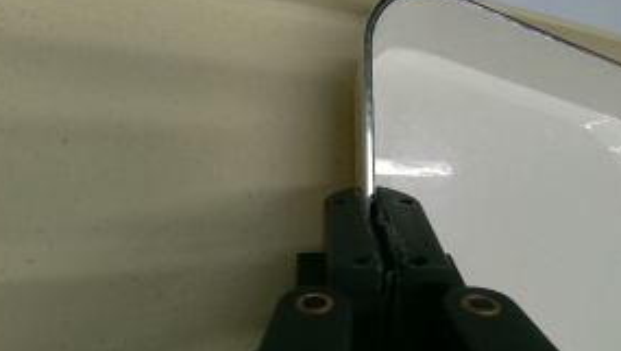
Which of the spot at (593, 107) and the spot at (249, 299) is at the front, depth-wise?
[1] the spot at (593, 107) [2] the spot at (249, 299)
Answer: 2
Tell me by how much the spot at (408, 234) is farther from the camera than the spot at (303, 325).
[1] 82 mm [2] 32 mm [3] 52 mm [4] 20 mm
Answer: 4
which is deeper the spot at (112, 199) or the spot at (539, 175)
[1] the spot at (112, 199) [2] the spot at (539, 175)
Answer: 2
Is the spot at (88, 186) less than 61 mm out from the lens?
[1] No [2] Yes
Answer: 1
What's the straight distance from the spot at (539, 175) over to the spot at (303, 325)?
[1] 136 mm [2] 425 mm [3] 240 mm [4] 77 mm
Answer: 1
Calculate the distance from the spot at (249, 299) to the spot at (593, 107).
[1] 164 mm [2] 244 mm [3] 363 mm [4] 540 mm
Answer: 1
